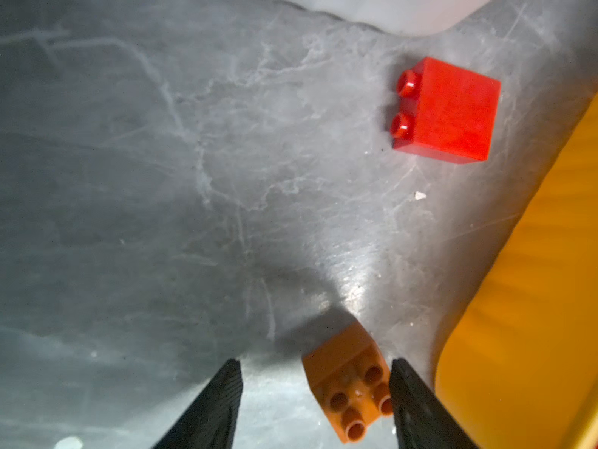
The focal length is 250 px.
fingertips to the red brick located at (449,113): 0.110 meters
nearest to tool tip (the orange-brown brick located at (346,389) vs the yellow tub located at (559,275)): the orange-brown brick
